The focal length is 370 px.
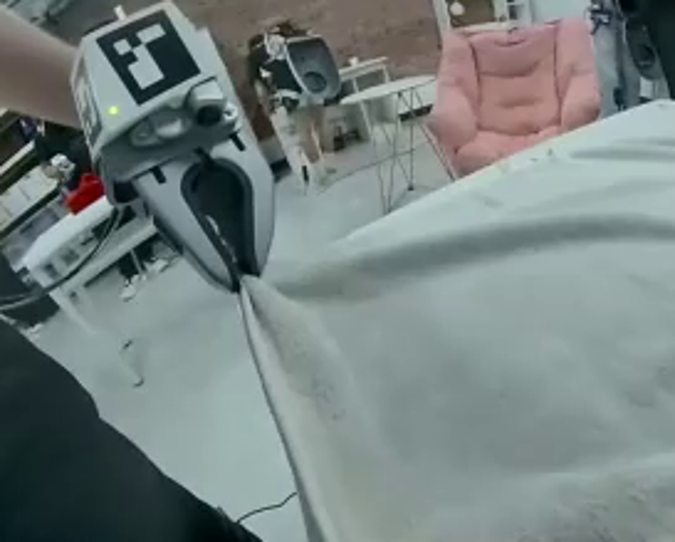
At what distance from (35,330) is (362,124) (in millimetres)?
3780

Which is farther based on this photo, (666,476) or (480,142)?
(480,142)

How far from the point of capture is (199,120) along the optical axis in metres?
0.260

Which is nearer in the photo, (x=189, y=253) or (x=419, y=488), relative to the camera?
(x=419, y=488)

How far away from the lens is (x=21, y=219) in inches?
120.35

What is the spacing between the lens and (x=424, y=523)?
12.5 centimetres

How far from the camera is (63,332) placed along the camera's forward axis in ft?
8.889

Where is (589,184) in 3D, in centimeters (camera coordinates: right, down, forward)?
(22.0, -8.9, 30.6)

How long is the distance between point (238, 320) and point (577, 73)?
6.176ft

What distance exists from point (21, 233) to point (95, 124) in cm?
403.9

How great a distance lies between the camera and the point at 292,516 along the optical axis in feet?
2.973

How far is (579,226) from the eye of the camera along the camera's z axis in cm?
25.3

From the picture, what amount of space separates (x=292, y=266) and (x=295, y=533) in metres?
0.920

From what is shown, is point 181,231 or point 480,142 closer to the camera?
point 181,231

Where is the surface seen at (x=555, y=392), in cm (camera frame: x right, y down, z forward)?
(10.2, 5.1, 15.1)

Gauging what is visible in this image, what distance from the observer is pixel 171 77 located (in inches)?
9.25

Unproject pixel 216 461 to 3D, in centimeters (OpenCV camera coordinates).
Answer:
(-43.6, 64.3, 115.3)

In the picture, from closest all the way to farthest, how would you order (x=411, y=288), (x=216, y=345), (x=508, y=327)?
(x=508, y=327), (x=411, y=288), (x=216, y=345)

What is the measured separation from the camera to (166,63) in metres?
0.231

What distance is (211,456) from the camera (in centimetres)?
117.9

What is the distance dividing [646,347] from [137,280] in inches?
125.47

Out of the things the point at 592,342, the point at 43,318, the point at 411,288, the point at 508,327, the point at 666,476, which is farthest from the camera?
the point at 43,318

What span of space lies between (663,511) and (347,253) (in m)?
0.251
